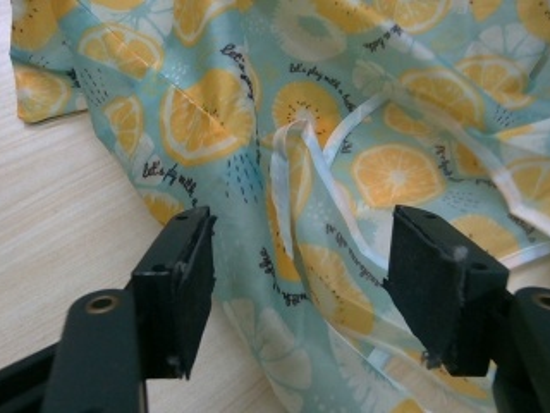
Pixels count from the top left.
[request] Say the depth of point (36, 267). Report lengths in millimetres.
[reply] 178
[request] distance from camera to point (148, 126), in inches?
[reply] 6.3
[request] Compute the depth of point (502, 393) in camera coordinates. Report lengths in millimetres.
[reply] 66
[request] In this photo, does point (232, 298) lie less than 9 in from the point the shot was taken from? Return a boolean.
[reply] True
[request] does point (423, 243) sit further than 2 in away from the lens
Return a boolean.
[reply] True
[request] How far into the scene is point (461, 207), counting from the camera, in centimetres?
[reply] 19.5
